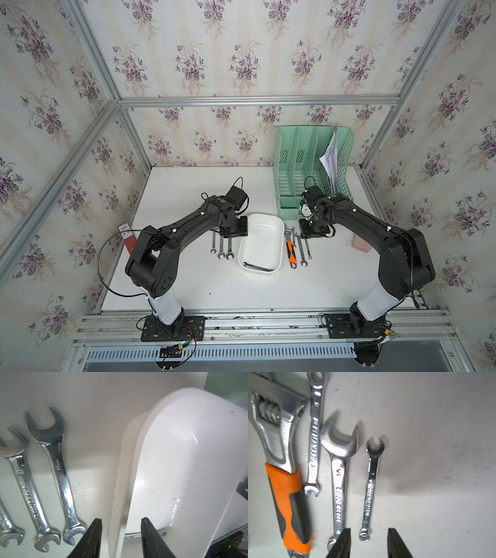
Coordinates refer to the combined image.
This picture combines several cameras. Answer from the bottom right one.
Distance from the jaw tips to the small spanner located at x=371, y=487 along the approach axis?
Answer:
3.0 cm
